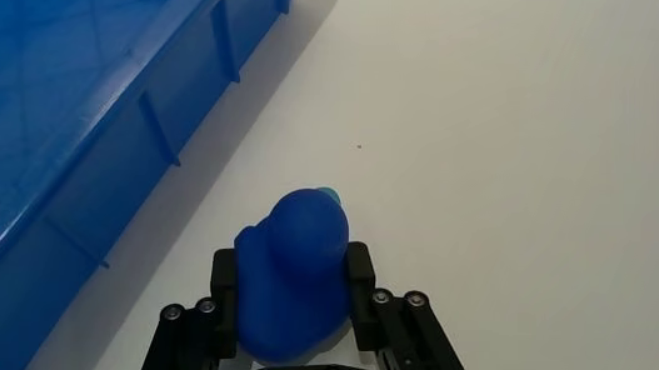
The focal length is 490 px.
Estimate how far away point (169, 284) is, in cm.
18.2
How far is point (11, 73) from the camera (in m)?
0.223
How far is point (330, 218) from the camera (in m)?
0.159
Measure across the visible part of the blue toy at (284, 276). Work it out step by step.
Actual size ≈ 3.6 cm
Opposite edges: (238, 277), (344, 275)
Size in the image = sqrt((344 - 238)^2 + (277 - 275)^2) = 106 px
